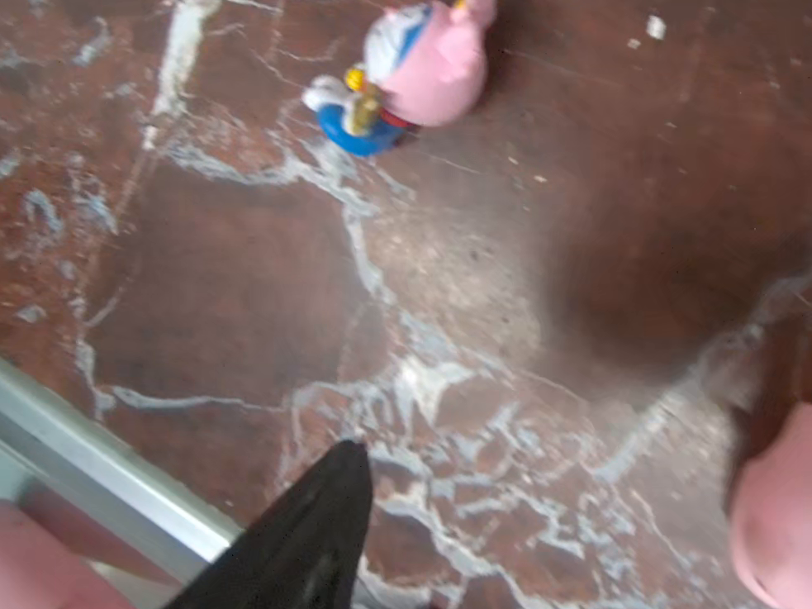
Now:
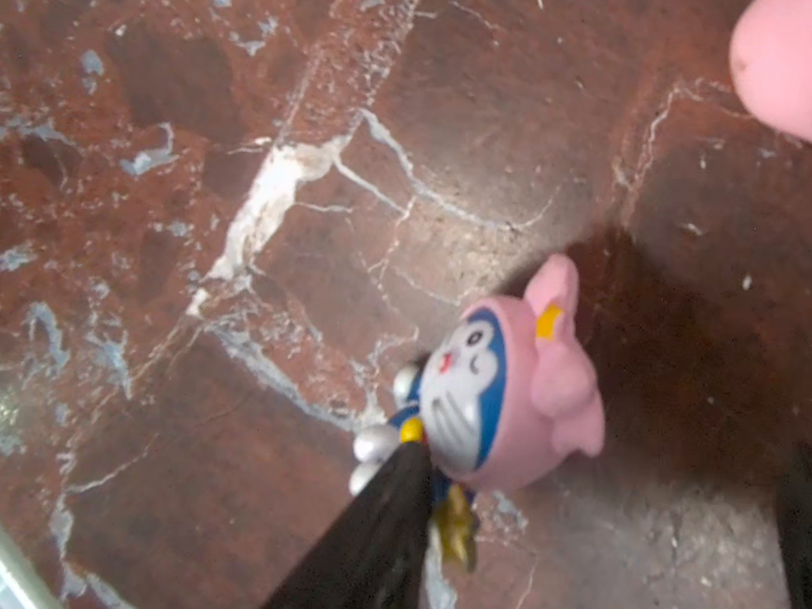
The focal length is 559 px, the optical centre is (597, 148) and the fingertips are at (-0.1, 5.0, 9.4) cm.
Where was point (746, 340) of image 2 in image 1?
[517, 0]
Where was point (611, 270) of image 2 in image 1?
out of view
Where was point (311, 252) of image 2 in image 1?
[221, 65]
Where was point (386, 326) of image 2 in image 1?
[284, 95]
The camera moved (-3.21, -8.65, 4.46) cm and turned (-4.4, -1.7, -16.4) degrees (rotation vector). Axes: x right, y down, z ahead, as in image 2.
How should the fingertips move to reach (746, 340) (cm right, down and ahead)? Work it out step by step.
In image 1: (517, 0)
Lens distortion: small
With the camera's turn undone = (517, 0) rotated by (4.4, 1.7, 16.4) degrees = (584, -61)
Parallax in y = -61 - 340 = -401 px
Pixels from centre = -61 - 148 = -209 px
Depth = (focal length · move down - pixels from centre · move ahead) / parallax = (559 · (-8.65) - (-209) · 4.46) / (-401) = (-4835.35 - (-932.14)) / (-401) = -3903.21 / (-401) = 9.7 cm
Right of the camera ≈ 2.6 cm
Down from the camera ≈ 3.1 cm
From the fingertips = (right, down, depth) - fingertips = (2.6, 3.1, 9.7) - (-0.1, 5.0, 9.4) = (2.7, -1.9, 0.3) cm
Is that point where the fingertips would close? maybe
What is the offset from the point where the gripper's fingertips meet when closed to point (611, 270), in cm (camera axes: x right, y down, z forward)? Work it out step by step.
In image 1: out of view, so can't triangulate
Estimated depth ≈ 10.9 cm
Right of the camera ≈ 0.3 cm
Down from the camera ≈ 2.2 cm
From the fingertips = (right, down, depth) - fingertips = (0.3, 2.2, 10.9) - (-0.1, 5.0, 9.4) = (0.4, -2.8, 1.5) cm
Is that point where the fingertips would close? no
